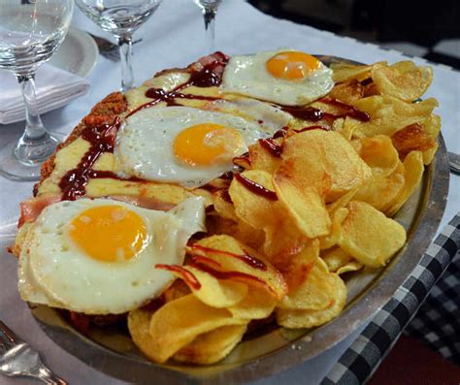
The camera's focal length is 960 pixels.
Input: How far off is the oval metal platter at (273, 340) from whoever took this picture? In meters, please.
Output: around 0.582 m
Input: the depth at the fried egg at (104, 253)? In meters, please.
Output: around 0.614 m
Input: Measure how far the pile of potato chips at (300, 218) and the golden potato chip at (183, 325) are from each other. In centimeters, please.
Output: around 10.5 cm
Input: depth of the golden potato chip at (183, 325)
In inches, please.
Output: around 22.2 in
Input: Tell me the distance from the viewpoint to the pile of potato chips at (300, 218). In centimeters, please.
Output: around 61.1 cm
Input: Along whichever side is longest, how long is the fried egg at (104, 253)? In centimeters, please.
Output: around 12.0 cm
